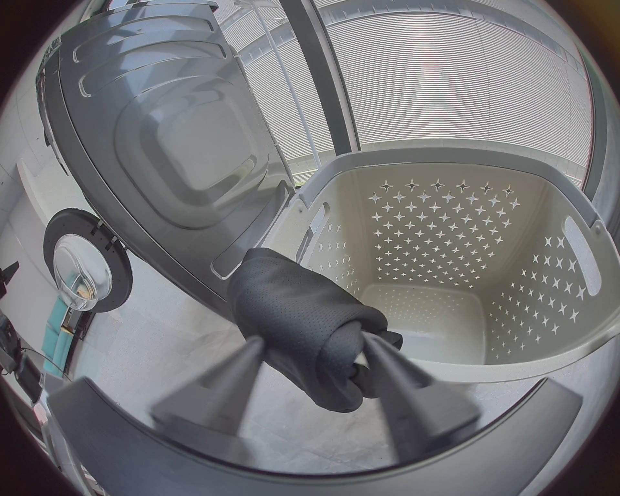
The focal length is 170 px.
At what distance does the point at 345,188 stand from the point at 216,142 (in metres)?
0.25

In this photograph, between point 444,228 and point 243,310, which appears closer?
point 243,310

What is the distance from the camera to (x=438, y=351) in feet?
0.93

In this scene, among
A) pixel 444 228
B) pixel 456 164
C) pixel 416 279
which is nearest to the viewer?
pixel 456 164

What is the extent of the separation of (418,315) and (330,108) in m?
0.71

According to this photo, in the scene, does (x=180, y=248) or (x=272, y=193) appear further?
(x=272, y=193)

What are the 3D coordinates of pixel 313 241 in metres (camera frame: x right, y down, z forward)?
(0.004, -0.008, 0.223)

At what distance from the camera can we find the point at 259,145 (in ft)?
1.12

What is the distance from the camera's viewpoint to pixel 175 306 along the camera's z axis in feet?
2.25

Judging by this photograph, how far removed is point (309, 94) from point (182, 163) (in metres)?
0.63

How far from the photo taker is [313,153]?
76.2cm

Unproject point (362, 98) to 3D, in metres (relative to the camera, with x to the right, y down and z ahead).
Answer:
(0.206, -0.598, 0.518)

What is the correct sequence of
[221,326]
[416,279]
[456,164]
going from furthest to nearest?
1. [221,326]
2. [416,279]
3. [456,164]

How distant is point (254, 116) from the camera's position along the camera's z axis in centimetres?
31.3

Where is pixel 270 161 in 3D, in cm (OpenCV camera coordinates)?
(-9.9, -21.1, 37.9)

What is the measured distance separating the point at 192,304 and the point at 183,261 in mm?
610

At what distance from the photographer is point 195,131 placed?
20.8 centimetres

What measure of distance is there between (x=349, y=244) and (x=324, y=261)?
0.08 metres

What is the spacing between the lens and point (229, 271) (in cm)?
30.1

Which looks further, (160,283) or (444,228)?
(160,283)

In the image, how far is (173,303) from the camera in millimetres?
708

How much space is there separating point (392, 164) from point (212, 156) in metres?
0.30

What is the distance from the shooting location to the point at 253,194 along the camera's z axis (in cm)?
34.2
